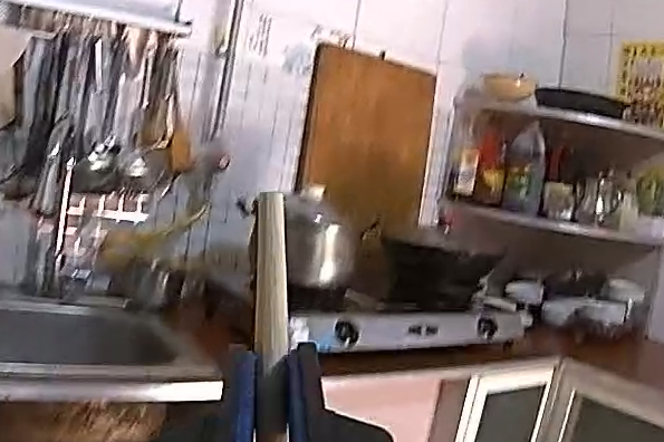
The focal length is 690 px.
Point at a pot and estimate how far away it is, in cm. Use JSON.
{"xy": [321, 239], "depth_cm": 141.1}
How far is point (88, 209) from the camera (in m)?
1.52
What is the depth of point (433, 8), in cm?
201.7
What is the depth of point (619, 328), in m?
1.80
